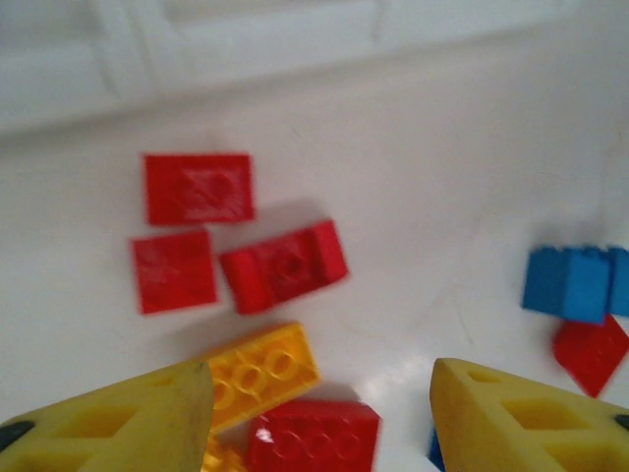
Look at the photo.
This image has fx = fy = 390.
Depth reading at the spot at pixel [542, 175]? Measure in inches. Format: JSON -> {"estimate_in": 10.1}
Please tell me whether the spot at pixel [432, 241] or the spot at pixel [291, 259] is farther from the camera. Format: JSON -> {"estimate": "spot at pixel [432, 241]"}
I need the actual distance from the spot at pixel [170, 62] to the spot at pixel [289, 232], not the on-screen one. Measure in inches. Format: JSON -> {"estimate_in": 3.8}
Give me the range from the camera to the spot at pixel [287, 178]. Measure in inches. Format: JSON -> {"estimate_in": 8.2}
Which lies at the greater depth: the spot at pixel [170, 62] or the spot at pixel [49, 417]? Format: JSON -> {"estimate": "spot at pixel [170, 62]"}
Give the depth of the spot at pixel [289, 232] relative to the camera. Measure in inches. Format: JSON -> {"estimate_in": 8.2}
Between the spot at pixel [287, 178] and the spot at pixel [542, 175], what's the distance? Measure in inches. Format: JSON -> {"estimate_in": 6.9}
